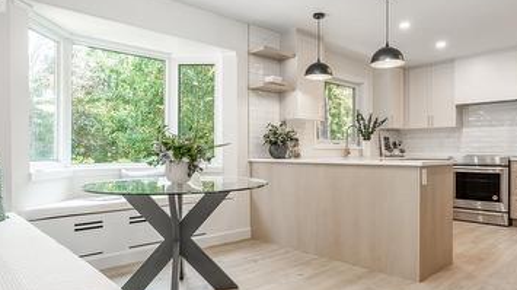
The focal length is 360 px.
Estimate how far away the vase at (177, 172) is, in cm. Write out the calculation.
Edges: (164, 172), (190, 172)
Physical span ≈ 18.5 cm
Apparent span = 190 - 164 = 26 px
Distance from the camera = focal length * physical span / apparent span = 360 * 18.5 / 26 = 256.2 cm
